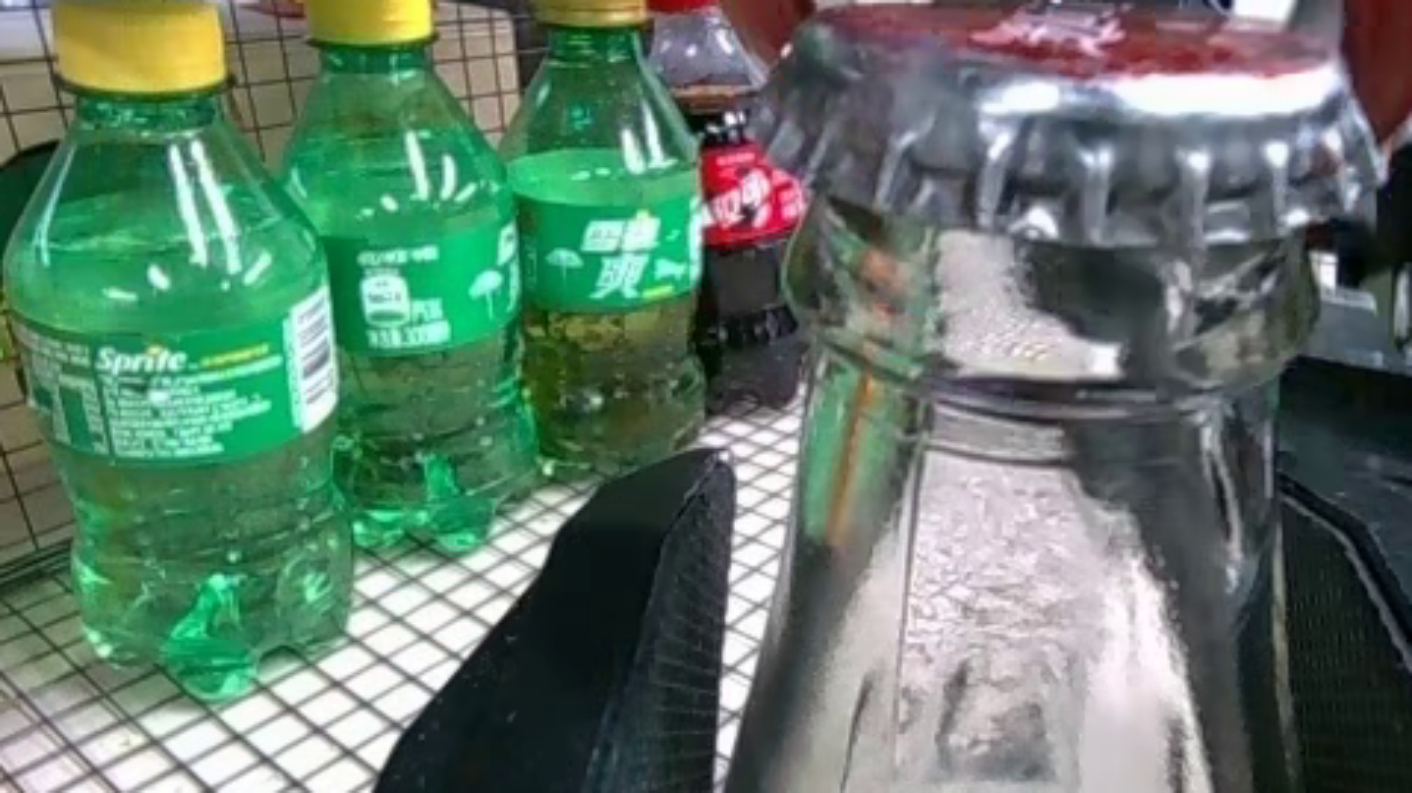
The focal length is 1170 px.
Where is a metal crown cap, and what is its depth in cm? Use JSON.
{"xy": [1086, 125], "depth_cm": 6.1}
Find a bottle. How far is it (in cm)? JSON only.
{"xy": [169, 284], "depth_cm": 24.7}
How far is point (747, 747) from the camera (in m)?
0.083
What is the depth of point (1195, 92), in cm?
6.2
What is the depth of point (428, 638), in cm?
31.6
